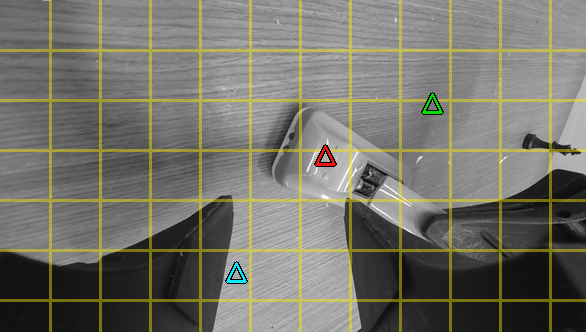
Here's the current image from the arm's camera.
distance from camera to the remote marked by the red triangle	0.175 m.
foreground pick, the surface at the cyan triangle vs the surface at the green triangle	The surface at the cyan triangle.
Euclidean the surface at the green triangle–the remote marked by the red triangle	0.147 m.
